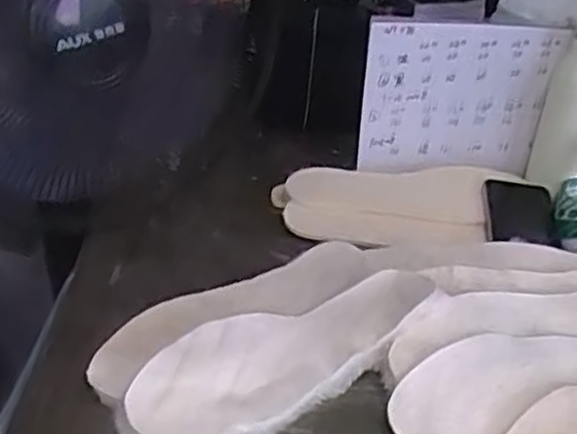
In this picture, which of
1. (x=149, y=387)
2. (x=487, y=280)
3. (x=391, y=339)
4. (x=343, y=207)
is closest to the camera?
(x=149, y=387)

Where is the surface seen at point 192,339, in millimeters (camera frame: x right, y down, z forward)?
(-73, 94, 569)

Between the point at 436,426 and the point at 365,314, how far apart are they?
0.116m

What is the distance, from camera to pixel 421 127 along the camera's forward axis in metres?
0.874

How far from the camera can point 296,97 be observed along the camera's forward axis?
1095 mm

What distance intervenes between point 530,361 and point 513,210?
12.13 inches

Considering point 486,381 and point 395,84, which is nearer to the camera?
point 486,381

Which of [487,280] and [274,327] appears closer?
[274,327]

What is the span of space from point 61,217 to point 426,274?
38.0 centimetres

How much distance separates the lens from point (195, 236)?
0.771 m

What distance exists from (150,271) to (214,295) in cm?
8.1

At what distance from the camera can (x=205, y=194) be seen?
873 mm

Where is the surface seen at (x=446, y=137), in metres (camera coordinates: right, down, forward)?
(0.184, -0.092, 0.873)

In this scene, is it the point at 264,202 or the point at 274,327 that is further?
the point at 264,202

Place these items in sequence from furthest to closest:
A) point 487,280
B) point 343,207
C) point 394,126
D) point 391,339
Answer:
point 394,126 > point 343,207 > point 487,280 > point 391,339

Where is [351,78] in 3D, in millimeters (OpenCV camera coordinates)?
(77, -170, 930)

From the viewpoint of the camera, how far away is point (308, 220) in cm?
79.3

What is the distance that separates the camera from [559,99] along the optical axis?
79.7cm

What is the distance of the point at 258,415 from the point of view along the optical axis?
53.2 centimetres

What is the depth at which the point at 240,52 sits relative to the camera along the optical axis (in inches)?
42.53

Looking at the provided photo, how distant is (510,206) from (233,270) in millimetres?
355

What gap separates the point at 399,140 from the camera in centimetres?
89.3

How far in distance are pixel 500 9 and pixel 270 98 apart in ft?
1.198
